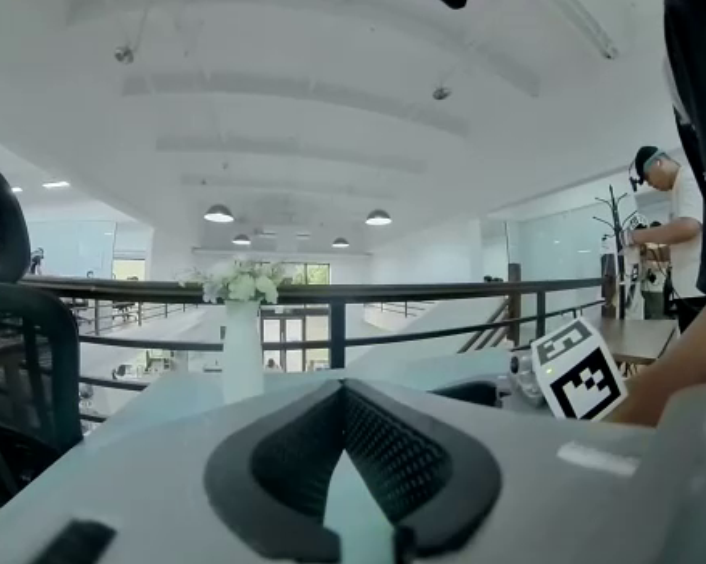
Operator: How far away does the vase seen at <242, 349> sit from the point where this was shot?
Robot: 47.7 cm or so.
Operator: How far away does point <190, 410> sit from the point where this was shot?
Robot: 42.4 cm or so.
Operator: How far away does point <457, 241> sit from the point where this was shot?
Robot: 459.3 cm or so.
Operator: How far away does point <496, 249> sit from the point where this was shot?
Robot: 487.4 cm or so.
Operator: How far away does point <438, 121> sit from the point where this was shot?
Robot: 348.5 cm or so.
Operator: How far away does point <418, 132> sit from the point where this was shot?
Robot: 379.0 cm or so.
